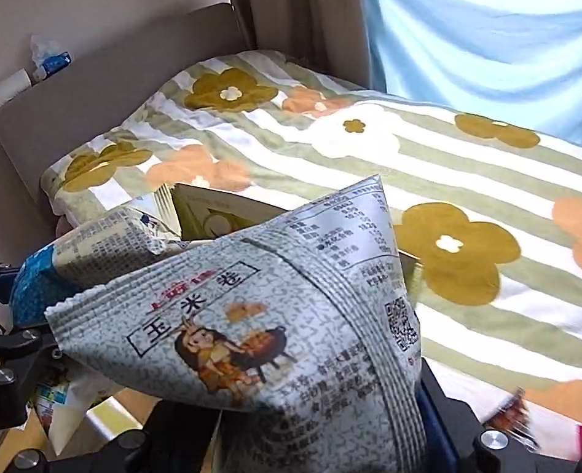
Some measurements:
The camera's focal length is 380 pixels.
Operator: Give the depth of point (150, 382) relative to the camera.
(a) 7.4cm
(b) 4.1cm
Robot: (a) 7.4cm
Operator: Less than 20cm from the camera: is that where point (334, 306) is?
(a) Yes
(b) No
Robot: (a) Yes
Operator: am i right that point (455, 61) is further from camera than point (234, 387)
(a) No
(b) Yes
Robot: (b) Yes
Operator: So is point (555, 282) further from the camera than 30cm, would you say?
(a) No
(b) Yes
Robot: (b) Yes
